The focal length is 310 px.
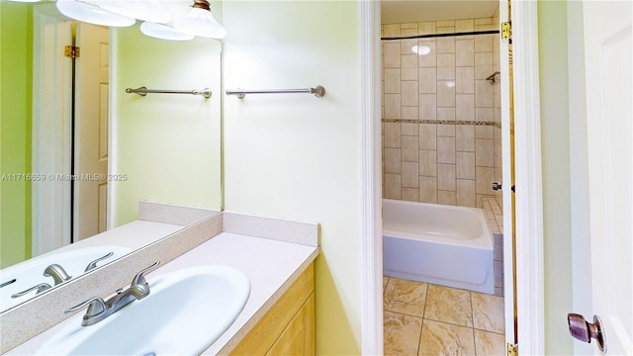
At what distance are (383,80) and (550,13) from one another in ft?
8.31

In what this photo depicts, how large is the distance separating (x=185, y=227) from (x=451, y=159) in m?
2.99

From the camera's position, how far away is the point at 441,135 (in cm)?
348

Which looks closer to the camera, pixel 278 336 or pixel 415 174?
pixel 278 336

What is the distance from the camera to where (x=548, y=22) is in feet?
3.73

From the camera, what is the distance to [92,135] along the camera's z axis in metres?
1.02

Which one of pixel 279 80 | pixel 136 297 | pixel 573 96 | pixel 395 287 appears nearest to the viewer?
pixel 136 297

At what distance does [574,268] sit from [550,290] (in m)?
0.12

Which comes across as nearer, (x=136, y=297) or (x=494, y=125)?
(x=136, y=297)

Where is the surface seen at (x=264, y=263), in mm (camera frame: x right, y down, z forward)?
(-206, 340, 1232)

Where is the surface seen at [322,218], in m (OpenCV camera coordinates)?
(0.03, 0.18, 1.41)

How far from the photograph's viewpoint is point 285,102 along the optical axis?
1.43 metres

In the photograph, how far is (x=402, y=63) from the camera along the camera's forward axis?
11.6 ft

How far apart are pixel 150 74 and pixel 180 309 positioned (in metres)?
0.96

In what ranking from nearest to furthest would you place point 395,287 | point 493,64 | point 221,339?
point 221,339 → point 395,287 → point 493,64

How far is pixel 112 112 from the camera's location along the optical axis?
3.61 ft

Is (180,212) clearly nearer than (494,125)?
Yes

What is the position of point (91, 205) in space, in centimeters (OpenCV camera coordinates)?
(-76, 9, 104)

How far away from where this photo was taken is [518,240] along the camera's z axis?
4.03 feet

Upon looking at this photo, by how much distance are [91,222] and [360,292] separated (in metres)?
1.06

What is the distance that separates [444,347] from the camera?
1885 millimetres

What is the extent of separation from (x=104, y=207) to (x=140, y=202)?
0.19 meters

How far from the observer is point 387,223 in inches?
139
